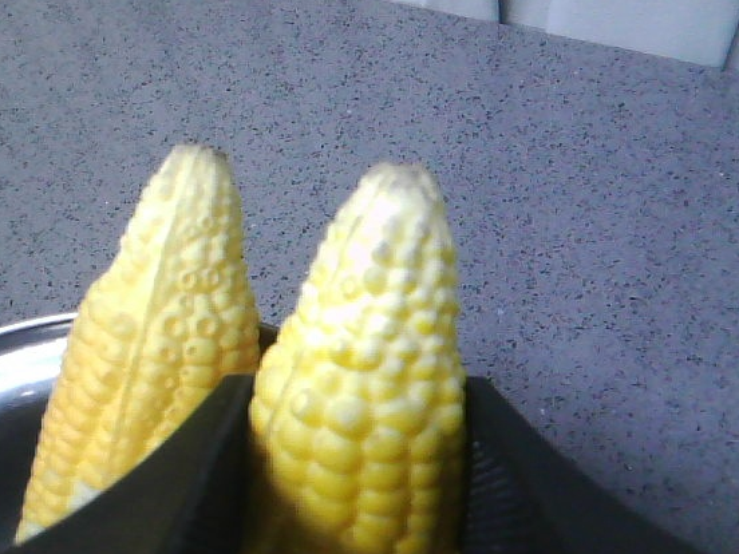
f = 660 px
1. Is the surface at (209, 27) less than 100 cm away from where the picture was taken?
yes
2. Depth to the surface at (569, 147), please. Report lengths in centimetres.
The surface at (569, 147) sits about 37.8 cm away.
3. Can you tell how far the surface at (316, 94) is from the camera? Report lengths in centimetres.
Maybe 43.1 cm.
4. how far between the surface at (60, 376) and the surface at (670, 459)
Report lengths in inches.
My estimate is 9.5 in.
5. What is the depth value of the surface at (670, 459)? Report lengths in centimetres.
Roughly 28.0 cm from the viewpoint.
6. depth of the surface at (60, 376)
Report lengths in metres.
Estimated at 0.132 m.
